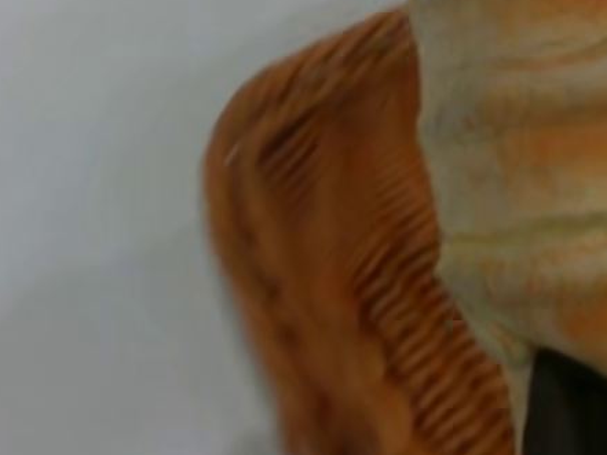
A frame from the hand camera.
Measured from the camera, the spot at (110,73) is 32.1 cm away.
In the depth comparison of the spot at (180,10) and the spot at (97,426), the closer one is the spot at (97,426).
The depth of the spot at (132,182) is 30.8 cm.
